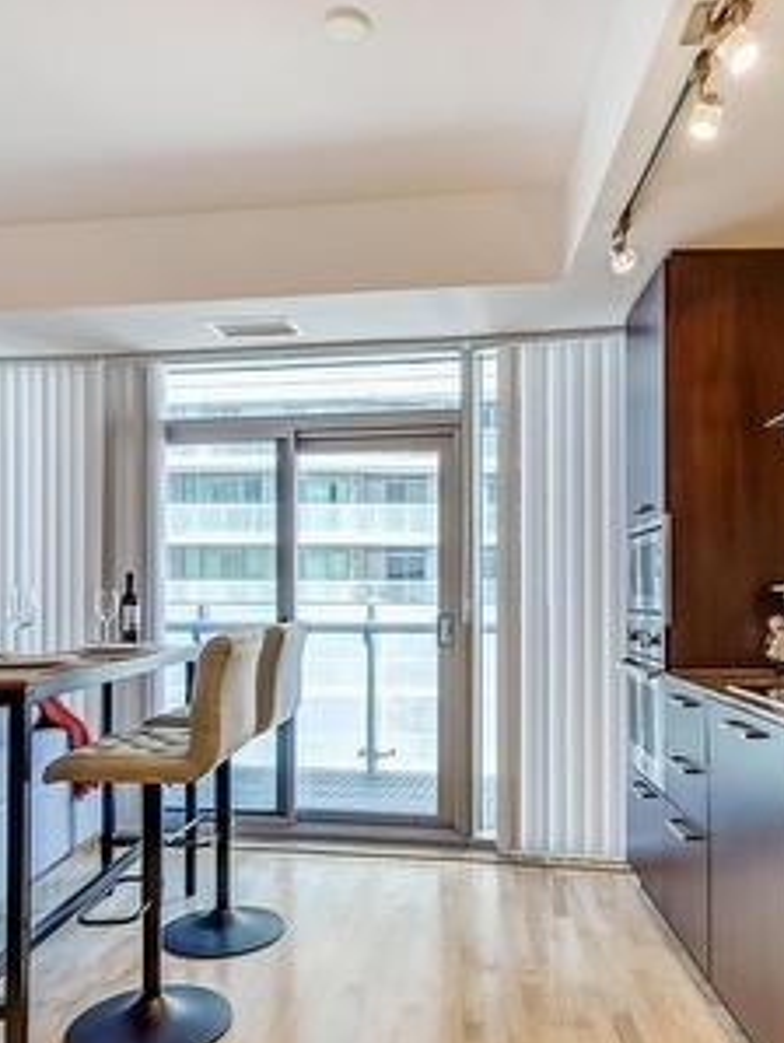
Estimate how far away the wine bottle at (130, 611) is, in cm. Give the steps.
Edge pixels: (129, 570), (129, 643)
True size ≈ 30.6 cm
Size in pixels = 643 - 570 = 73 px
Focal length ≈ 910 px
Depth = focal length * true size / size in pixels = 910 * 30.6 / 73 = 381.5 cm
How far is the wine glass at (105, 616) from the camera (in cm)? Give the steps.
Edge pixels: (104, 589), (107, 645)
True size ≈ 26.4 cm
Size in pixels = sqrt((107 - 104)^2 + (645 - 589)^2) = 56 px
Depth = focal length * true size / size in pixels = 910 * 26.4 / 56 = 429.0 cm
